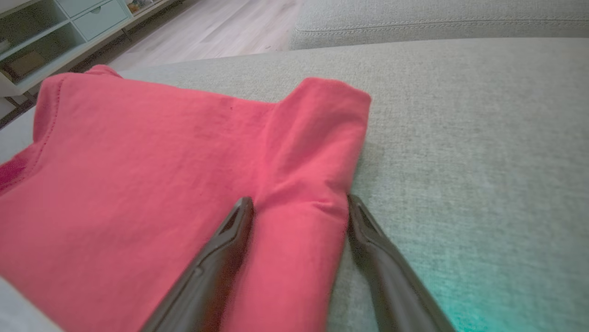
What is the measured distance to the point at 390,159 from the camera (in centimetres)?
11.3

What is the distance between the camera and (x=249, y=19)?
1.609m

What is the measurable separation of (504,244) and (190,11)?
8.893 ft

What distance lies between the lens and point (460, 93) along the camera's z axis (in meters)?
0.135

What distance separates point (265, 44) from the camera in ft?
4.102

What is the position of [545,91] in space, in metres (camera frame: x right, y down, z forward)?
(0.141, -0.042, 0.123)

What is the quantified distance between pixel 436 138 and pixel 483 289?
0.236 feet

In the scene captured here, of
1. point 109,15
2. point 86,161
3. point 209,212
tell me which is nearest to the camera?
point 209,212

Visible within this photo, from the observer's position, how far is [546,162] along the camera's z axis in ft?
0.311

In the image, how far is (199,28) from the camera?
1724mm

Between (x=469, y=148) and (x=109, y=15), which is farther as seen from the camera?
(x=109, y=15)

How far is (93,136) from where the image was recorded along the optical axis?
13.5 cm

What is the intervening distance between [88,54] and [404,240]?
2.634 m

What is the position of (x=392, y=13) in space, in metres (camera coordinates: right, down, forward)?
(0.144, -0.224, 0.347)

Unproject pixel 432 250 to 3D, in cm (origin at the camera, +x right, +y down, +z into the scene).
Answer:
(5.1, 3.1, 8.1)

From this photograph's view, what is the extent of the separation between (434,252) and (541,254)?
35 millimetres

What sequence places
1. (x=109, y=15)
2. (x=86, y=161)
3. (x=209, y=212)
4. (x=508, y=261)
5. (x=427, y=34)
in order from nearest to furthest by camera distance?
1. (x=508, y=261)
2. (x=209, y=212)
3. (x=86, y=161)
4. (x=427, y=34)
5. (x=109, y=15)

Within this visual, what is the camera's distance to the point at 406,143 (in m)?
0.118

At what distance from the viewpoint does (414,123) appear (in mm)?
126

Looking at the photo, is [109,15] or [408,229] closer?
[408,229]

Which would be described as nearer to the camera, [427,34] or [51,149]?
[51,149]

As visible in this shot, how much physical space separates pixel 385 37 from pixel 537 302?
1.222 ft

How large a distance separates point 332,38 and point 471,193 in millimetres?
356
